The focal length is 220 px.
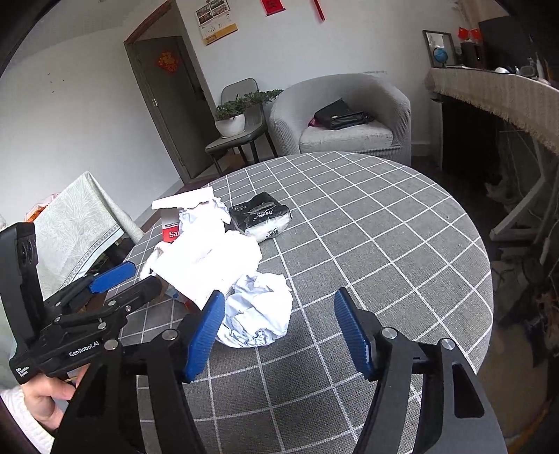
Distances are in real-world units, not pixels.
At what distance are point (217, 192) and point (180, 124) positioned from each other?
2.450 metres

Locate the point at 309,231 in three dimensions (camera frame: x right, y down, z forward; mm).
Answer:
(32, -4, 219)

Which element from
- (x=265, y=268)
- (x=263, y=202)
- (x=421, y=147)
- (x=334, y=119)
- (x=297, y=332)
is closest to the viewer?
(x=297, y=332)

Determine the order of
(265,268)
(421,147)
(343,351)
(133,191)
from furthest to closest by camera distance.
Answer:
1. (133,191)
2. (421,147)
3. (265,268)
4. (343,351)

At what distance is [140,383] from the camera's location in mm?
127

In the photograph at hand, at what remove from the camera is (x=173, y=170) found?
88.40 inches

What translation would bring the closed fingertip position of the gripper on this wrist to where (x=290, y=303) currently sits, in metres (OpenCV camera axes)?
(0.006, 0.007, 0.004)

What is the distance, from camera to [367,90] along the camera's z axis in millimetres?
975

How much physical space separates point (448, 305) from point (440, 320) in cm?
1.4

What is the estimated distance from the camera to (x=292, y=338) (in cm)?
13.7

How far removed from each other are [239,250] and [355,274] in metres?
0.097

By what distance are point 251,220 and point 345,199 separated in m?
0.114

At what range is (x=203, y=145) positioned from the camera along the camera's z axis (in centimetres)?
252.1

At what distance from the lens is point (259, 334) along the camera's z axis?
0.402 ft

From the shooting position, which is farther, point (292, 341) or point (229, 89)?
point (229, 89)

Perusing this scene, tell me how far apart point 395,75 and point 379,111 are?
0.507 m

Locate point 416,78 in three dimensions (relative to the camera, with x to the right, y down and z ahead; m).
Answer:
(0.953, -1.088, 0.941)

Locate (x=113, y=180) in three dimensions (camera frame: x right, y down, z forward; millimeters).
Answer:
(-1581, -529, 1556)

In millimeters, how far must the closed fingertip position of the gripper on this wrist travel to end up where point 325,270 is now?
60

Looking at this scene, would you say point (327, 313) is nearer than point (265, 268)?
Yes

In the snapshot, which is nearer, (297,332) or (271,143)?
(297,332)

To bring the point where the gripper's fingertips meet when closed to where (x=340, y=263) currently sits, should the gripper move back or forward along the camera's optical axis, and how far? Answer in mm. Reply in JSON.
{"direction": "forward", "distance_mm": 46}

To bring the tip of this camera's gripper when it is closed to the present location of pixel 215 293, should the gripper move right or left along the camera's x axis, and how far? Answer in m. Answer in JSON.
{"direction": "left", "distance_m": 0.035}

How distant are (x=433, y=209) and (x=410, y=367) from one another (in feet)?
0.630

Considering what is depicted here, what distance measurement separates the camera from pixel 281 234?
230mm

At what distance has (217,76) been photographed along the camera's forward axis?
1.387 metres

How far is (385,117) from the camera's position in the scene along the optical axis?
2.894ft
